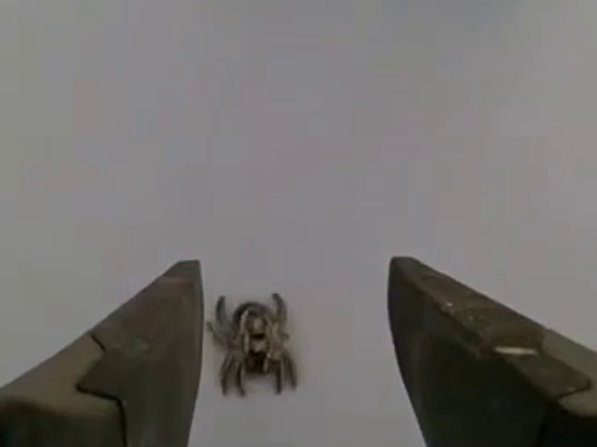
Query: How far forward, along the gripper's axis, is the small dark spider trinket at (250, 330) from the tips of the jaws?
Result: 52 millimetres
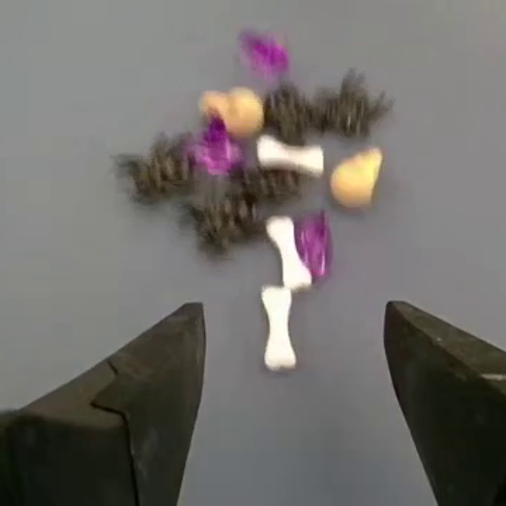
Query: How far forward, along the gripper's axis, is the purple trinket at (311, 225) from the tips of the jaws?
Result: 53 millimetres
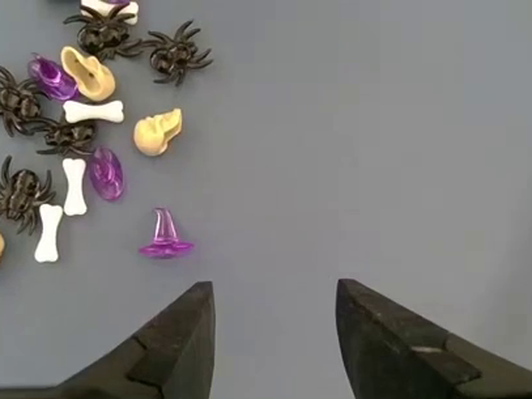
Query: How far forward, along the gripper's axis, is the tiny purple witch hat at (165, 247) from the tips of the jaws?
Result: 78 millimetres
